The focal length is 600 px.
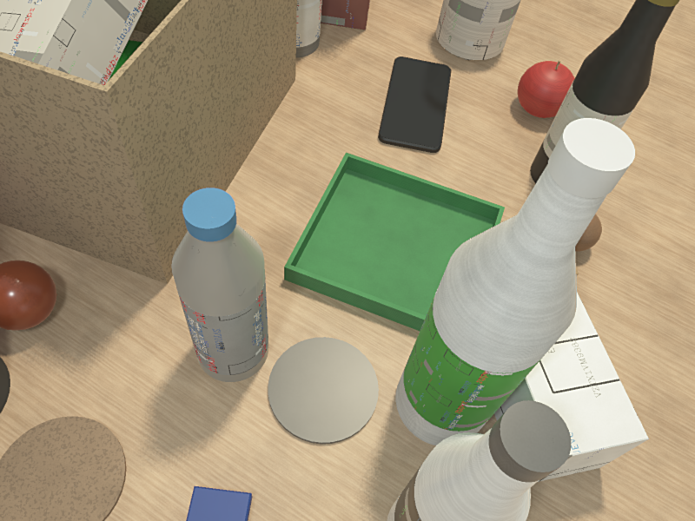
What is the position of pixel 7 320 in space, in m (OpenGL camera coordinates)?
(-0.264, -0.047, -0.465)

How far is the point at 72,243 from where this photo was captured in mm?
537

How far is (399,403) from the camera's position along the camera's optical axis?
0.48m

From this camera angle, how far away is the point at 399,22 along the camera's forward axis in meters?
0.78

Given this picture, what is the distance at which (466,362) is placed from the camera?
355 mm

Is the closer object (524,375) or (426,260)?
(524,375)

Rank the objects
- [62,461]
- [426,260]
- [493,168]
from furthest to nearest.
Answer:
[493,168] > [426,260] > [62,461]

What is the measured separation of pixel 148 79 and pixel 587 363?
367 mm

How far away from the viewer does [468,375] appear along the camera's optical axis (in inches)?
14.35

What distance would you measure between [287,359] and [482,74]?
444 millimetres

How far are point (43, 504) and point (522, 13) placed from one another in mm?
781

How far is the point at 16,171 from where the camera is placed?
0.47m

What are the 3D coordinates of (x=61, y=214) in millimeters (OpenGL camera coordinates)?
(-238, 38, -500)

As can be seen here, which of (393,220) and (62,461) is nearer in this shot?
(62,461)

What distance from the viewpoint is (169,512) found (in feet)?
1.42

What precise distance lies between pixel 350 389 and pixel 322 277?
0.330ft

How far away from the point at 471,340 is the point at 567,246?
0.265 ft

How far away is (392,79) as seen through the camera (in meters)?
0.70

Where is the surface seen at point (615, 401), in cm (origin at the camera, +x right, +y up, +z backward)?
(19.1, -10.1, -42.7)

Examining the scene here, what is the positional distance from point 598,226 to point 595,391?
19.5cm

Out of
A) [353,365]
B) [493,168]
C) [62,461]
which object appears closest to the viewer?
[62,461]

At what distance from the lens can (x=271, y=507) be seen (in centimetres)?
44.2

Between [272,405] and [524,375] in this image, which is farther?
[272,405]
